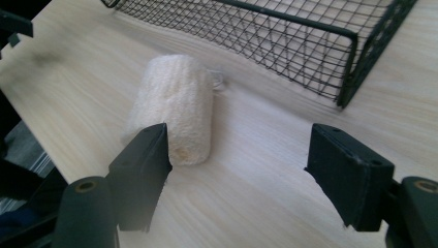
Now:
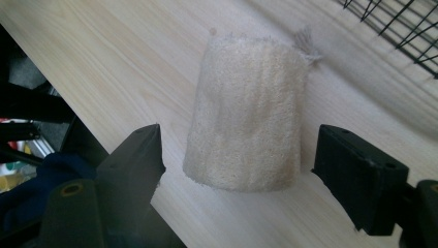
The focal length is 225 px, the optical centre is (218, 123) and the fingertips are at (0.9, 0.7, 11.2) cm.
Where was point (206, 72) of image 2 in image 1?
[143, 76]
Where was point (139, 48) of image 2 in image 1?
[110, 93]
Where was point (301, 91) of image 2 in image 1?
[204, 83]
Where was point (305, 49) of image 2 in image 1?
[218, 77]
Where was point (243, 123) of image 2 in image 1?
[160, 92]
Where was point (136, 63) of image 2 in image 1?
[106, 103]
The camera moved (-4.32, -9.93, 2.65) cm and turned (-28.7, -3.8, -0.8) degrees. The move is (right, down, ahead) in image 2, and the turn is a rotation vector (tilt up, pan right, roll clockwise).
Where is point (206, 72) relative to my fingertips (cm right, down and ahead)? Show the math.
In image 1: (143, 76)
Lens distortion: small
Corrected for the turn = (143, 76) rotated by (28.7, 3.8, 0.8) degrees = (143, -67)
Shift in y = -67 - 72 = -139 px
Pixels from centre = -67 - 123 = -190 px
Depth = (focal length · move down - pixels from centre · move ahead) / shift = (225 · (-9.93) - (-190) · 2.65) / (-139) = (-2234.25 - (-503.5)) / (-139) = -1730.75 / (-139) = 12.5 cm
Right of the camera = (x - centre x) · depth / focal length = (206 - 218) · 12.5 / 225 = -0.7 cm
Down from the camera = (y - centre y) · depth / focal length = (72 - 123) · 12.5 / 225 = -2.8 cm
From the fingertips = (right, down, depth) - fingertips = (-0.7, -2.8, 12.5) - (0.9, 0.7, 11.2) = (-1.6, -3.5, 1.3) cm
Between the fingers? no
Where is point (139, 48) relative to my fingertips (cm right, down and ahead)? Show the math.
In image 1: (110, 93)
Lens distortion: small
Corrected for the turn = (110, 93) rotated by (28.7, 3.8, 0.8) degrees = (108, -41)
Shift in y = -41 - 48 = -89 px
Pixels from centre = -41 - 123 = -164 px
Depth = (focal length · move down - pixels from centre · move ahead) / shift = (225 · (-9.93) - (-164) · 2.65) / (-89) = (-2234.25 - (-434.6)) / (-89) = -1799.65 / (-89) = 20.2 cm
Right of the camera = (x - centre x) · depth / focal length = (139 - 218) · 20.2 / 225 = -7.1 cm
Down from the camera = (y - centre y) · depth / focal length = (48 - 123) · 20.2 / 225 = -6.7 cm
From the fingertips = (right, down, depth) - fingertips = (-7.1, -6.7, 20.2) - (0.9, 0.7, 11.2) = (-8.0, -7.4, 9.0) cm
Between the fingers? no
